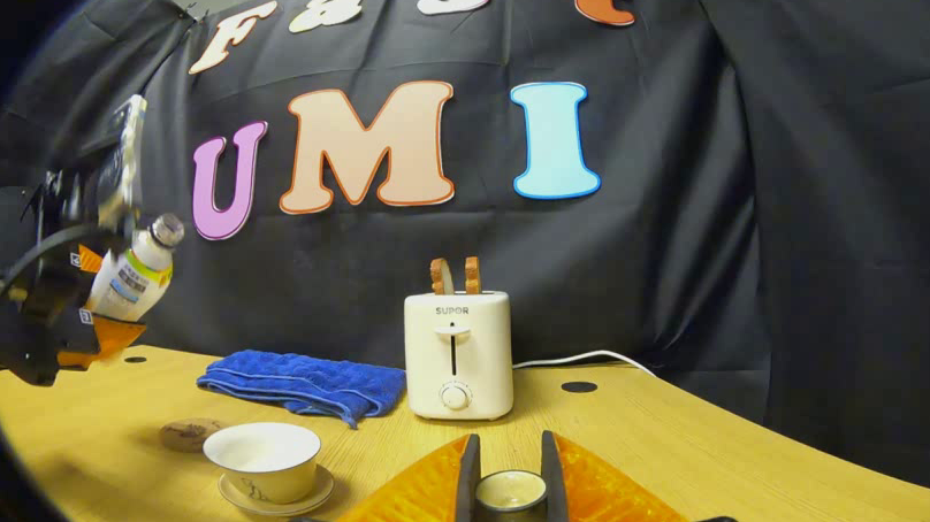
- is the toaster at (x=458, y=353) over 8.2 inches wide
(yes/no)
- no
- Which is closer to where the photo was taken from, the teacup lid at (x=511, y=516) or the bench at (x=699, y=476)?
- The teacup lid is closest.
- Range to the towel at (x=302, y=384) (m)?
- Maybe 0.436 metres.
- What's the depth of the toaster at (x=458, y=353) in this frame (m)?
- The camera is 0.417 metres from the toaster at (x=458, y=353).
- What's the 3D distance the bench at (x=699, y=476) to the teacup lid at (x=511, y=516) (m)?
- That's roughly 0.234 metres.
